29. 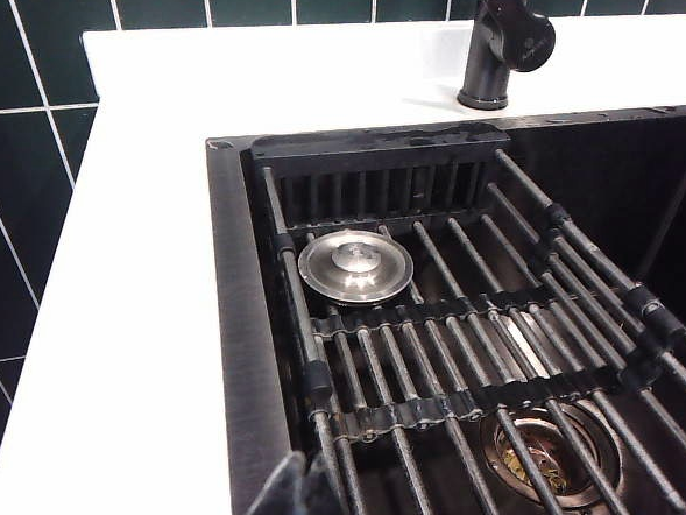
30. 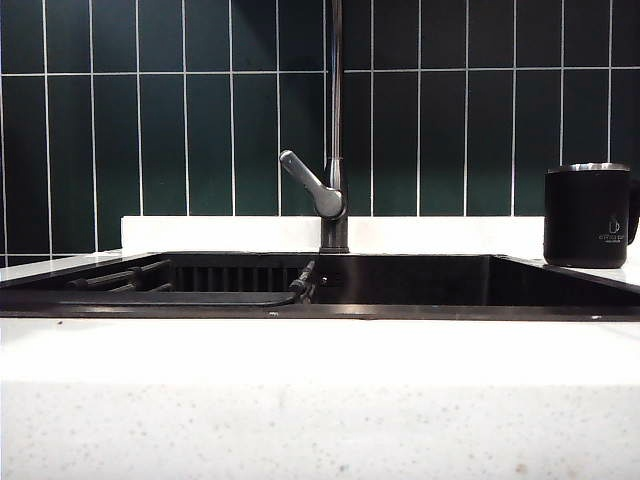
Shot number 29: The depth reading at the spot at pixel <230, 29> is 49.2 cm.
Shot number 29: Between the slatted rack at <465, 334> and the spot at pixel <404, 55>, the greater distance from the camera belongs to the spot at pixel <404, 55>.
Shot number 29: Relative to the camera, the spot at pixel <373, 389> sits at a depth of 33.1 cm.
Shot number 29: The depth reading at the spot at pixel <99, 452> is 21.0 cm.
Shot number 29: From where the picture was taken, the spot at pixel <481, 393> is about 31.6 cm away.
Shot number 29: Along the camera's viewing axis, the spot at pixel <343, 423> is 29.7 cm out.
